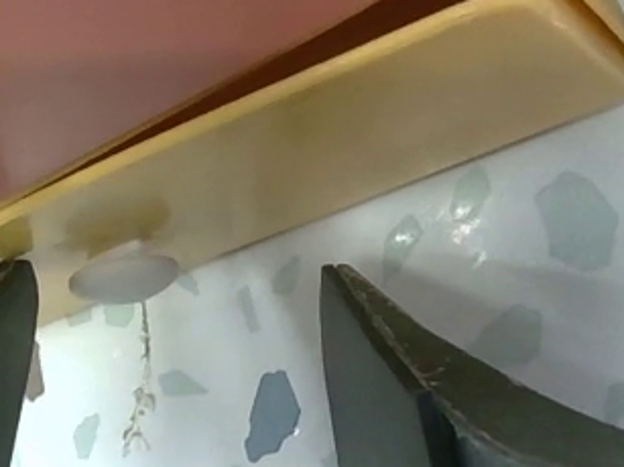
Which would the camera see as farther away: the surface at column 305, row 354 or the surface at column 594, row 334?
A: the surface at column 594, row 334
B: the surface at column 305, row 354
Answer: B
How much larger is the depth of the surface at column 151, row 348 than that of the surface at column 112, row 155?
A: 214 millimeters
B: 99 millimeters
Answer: B
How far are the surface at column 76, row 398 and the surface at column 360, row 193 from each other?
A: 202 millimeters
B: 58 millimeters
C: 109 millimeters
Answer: C
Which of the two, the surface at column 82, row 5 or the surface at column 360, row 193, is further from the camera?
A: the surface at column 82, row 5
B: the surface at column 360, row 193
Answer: B
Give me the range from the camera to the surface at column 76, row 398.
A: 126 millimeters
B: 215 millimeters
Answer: B
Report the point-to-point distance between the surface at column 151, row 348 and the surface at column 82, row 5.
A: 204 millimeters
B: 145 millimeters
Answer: B
